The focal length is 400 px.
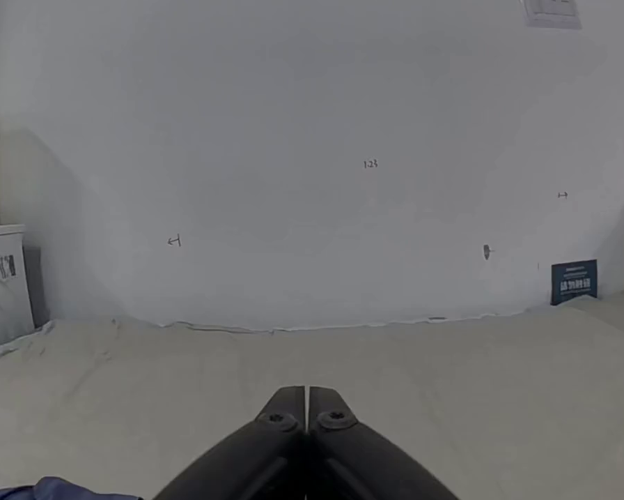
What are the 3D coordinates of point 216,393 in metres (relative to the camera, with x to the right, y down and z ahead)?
(-0.179, 0.275, 0.713)

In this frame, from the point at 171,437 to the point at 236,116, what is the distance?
94.8cm

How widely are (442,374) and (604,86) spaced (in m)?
1.105

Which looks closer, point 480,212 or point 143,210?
point 480,212

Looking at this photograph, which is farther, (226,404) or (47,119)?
(47,119)

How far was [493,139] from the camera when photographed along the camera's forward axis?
1095mm

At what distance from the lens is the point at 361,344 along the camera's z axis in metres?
0.945

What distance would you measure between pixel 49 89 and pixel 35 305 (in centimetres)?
87.5

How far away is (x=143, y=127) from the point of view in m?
1.225

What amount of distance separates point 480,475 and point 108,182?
1352 millimetres

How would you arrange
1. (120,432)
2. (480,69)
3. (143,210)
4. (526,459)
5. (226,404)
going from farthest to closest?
(143,210) > (480,69) > (226,404) > (120,432) > (526,459)

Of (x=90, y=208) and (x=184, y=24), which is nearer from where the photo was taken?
(x=184, y=24)

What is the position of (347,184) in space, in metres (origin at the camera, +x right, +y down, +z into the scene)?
(0.105, -0.194, 1.165)

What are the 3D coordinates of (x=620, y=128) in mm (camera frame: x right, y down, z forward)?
(1039, -382, 1028)

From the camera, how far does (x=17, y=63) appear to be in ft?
4.156

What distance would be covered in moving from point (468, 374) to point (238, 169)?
873 mm

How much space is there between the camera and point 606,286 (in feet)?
3.590

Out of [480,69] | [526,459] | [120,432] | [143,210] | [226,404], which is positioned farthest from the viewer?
[143,210]

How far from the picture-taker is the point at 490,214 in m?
1.124

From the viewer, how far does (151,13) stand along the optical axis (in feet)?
3.832

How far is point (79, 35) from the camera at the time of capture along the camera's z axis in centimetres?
121.2

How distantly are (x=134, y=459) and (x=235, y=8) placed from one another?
127.6cm

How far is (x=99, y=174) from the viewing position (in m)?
1.268
